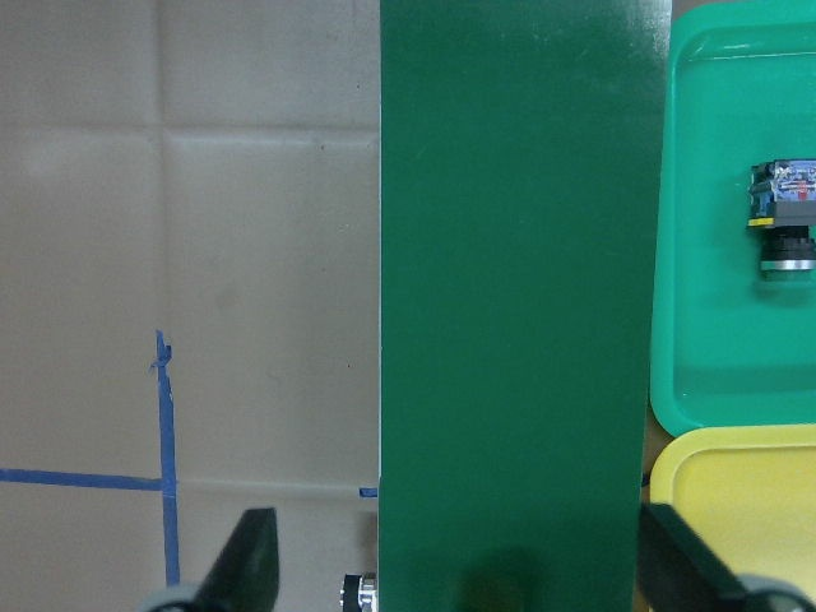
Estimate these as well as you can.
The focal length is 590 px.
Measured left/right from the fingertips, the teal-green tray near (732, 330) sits 7.8 in right.
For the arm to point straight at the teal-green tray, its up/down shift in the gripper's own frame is 0.8 in up.
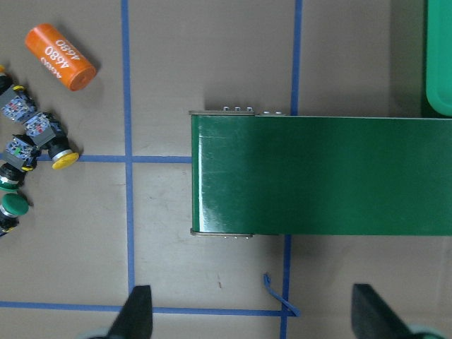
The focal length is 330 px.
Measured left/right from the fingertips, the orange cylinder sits 9.7 in left.
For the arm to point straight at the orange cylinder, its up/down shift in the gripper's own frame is 7.7 in up.
